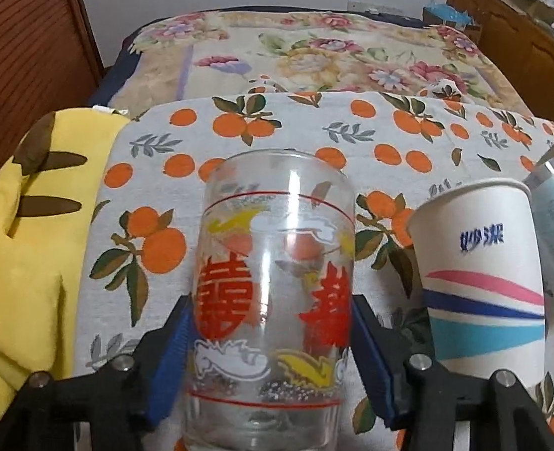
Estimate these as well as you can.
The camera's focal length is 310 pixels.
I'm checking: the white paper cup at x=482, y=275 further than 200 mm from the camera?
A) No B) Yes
A)
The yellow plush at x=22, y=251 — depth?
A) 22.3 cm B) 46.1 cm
A)
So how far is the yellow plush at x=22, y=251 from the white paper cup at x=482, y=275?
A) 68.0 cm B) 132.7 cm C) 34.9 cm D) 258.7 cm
C)
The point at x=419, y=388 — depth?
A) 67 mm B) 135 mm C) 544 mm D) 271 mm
A)
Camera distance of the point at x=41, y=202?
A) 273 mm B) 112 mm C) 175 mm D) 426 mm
A)
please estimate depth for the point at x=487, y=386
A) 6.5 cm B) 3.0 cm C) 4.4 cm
A)
